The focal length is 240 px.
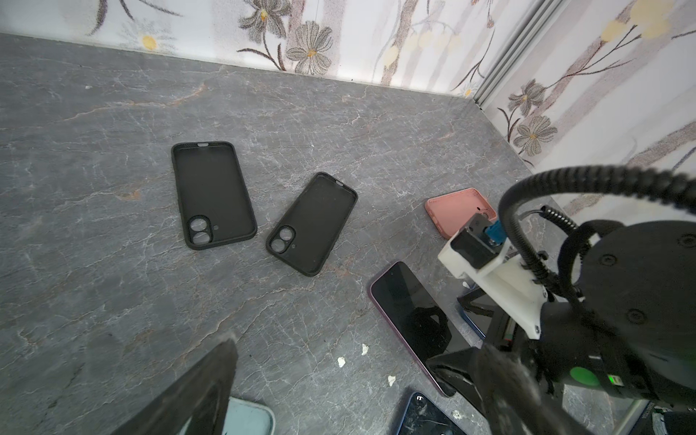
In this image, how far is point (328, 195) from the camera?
37.0 centimetres

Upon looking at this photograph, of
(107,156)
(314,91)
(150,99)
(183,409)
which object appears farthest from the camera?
(314,91)

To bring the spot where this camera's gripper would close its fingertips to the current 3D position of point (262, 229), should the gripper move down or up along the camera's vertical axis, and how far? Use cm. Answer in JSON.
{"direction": "up", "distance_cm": 3.3}

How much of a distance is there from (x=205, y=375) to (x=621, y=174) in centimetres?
15.3

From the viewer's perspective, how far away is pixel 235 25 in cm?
44.8

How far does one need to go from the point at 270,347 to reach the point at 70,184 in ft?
0.881

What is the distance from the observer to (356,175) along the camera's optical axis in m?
0.415

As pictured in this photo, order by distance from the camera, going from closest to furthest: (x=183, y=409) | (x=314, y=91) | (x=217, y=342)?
(x=183, y=409)
(x=217, y=342)
(x=314, y=91)

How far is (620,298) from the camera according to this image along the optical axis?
0.119m

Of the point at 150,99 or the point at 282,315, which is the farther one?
the point at 150,99

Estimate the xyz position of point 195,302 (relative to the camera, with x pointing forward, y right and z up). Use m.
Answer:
(0.243, -0.161, -0.082)

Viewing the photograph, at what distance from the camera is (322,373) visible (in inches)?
9.78

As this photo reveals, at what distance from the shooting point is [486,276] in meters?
0.204

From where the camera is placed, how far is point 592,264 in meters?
0.133

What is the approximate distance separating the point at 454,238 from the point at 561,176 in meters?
0.112

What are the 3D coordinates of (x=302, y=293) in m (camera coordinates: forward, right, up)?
(0.284, -0.062, -0.085)

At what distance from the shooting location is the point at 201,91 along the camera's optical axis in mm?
393

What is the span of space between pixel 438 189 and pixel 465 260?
0.941ft

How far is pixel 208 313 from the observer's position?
0.795 ft

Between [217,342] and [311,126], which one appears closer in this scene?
[217,342]

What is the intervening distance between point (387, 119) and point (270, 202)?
0.333 meters

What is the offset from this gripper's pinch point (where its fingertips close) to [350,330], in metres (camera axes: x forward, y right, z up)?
(0.186, -0.005, -0.074)

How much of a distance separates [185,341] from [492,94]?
0.969 meters

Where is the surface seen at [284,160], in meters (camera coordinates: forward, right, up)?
(0.378, -0.111, 0.079)

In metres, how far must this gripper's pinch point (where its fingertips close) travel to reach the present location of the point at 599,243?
0.146

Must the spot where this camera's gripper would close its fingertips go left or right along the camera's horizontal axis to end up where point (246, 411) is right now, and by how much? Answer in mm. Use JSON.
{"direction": "left", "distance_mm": 95}

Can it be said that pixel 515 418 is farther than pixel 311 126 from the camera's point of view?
No
